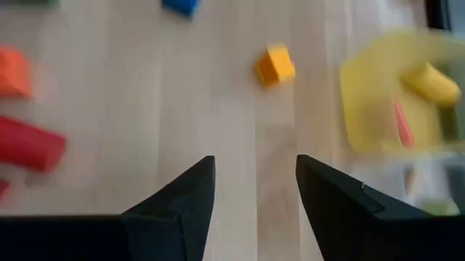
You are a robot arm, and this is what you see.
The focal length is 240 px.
Input: If this image were spun half a turn, would the gripper appear left of the small orange block at (15, 77)?
Output: yes
Input: To drag the yellow bin at (402, 49) toward the middle of the image, which side of it do you hold, right or left?
Output: left
Input: Say someone nudges the yellow bin at (402, 49) straight away from the middle of the picture. Would it slide right or left?
Output: right
